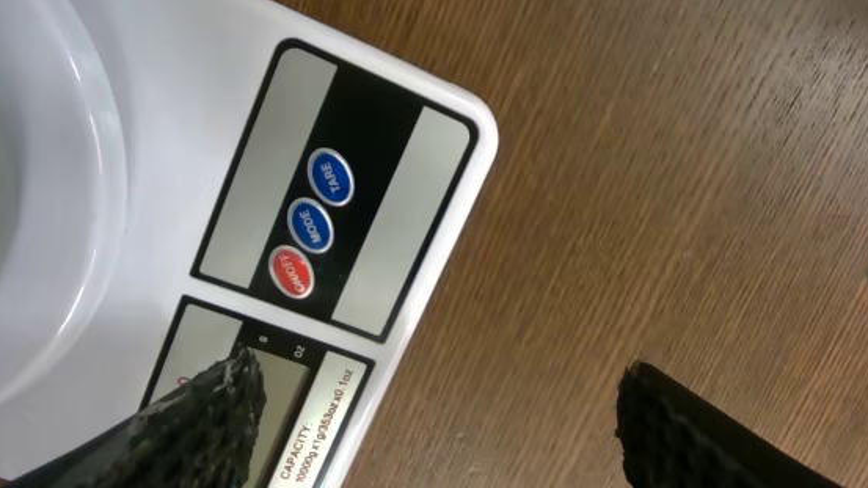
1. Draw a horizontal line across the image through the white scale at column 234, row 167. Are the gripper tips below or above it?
Below
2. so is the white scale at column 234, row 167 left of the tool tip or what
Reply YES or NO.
YES
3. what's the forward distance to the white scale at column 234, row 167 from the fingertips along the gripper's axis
5.1 centimeters
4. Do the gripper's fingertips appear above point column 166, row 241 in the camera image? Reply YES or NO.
NO
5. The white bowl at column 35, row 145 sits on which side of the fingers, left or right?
Left
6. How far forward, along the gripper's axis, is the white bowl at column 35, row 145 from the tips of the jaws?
3.5 centimeters
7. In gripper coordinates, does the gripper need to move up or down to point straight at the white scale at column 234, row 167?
Up
